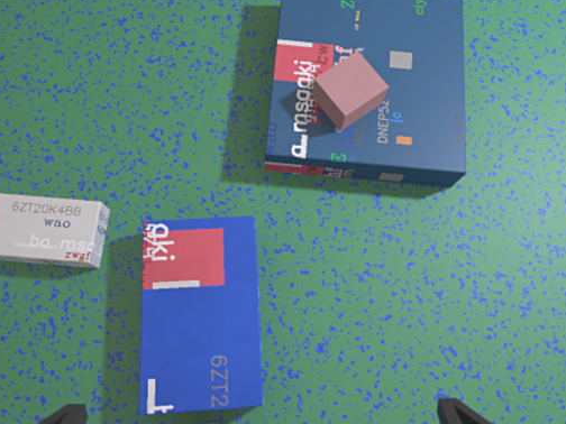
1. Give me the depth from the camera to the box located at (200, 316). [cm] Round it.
34 cm.
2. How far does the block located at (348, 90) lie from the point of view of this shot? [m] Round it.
0.35 m.
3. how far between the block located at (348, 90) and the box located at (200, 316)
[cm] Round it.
18 cm.
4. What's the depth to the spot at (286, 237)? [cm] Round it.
38 cm.
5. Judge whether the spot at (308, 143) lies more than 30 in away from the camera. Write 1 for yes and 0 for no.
0
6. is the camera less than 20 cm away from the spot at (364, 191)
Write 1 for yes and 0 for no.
0
